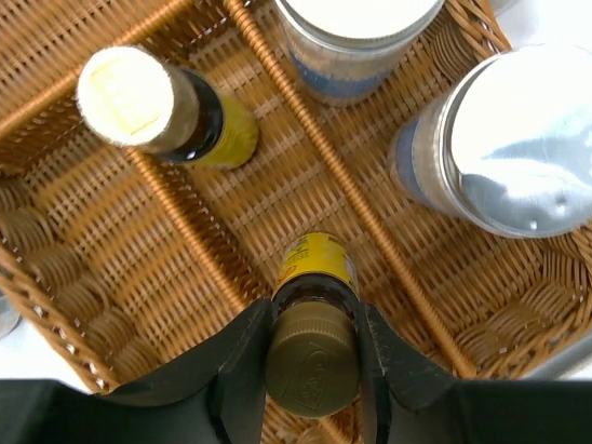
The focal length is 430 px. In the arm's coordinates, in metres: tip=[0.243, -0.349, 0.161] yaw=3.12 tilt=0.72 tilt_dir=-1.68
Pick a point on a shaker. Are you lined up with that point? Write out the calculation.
Shaker: at (524, 151)
Going straight down, the gripper lands at: (314, 311)
Error right in the image ≈ 0.062 m
Error up in the image ≈ 0.053 m
Image right, in the arm's axes = (cos(yaw), sin(yaw)) = (cos(3.12), sin(3.12)) = (-1.000, 0.022)
Image up, in the arm's axes = (-sin(yaw), cos(yaw)) = (-0.022, -1.000)
Move = error right * image right + error up * image up = 0.062 * (-1.000, 0.022) + 0.053 * (-0.022, -1.000) = (-0.063, -0.052) m
New position = tip + move = (0.243, -0.349) + (-0.063, -0.052) = (0.180, -0.401) m
Length of the move = sqrt((-0.063)^2 + (-0.052)^2) = 0.082 m
Lined up (within 0.02 m)? 0.082 >= 0.02, so no
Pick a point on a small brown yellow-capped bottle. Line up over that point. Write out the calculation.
Small brown yellow-capped bottle: at (312, 359)
Going straight down, the gripper lands at: (314, 311)
Error right in the image ≈ -0.002 m
Error up in the image ≈ -0.006 m
Image right, in the arm's axes = (cos(yaw), sin(yaw)) = (cos(3.12), sin(3.12)) = (-1.000, 0.022)
Image up, in the arm's axes = (-sin(yaw), cos(yaw)) = (-0.022, -1.000)
Move = error right * image right + error up * image up = -0.002 * (-1.000, 0.022) + (-0.006) * (-0.022, -1.000) = (0.002, 0.006) m
New position = tip + move = (0.243, -0.349) + (0.002, 0.006) = (0.245, -0.343) m
Length of the move = sqrt(0.002^2 + 0.006^2) = 0.006 m
Lined up to begin with (within 0.02 m)? 0.006 < 0.02, so yes
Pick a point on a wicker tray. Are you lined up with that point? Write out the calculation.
Wicker tray: at (130, 254)
Going straight down, the gripper lands at: (314, 311)
Error right in the image ≈ -0.119 m
Error up in the image ≈ -0.001 m
Image right, in the arm's axes = (cos(yaw), sin(yaw)) = (cos(3.12), sin(3.12)) = (-1.000, 0.022)
Image up, in the arm's axes = (-sin(yaw), cos(yaw)) = (-0.022, -1.000)
Move = error right * image right + error up * image up = -0.119 * (-1.000, 0.022) + (-0.001) * (-0.022, -1.000) = (0.119, -0.002) m
New position = tip + move = (0.243, -0.349) + (0.119, -0.002) = (0.362, -0.351) m
Length of the move = sqrt(0.119^2 + (-0.002)^2) = 0.119 m
Lined up (within 0.02 m)? 0.119 >= 0.02, so no
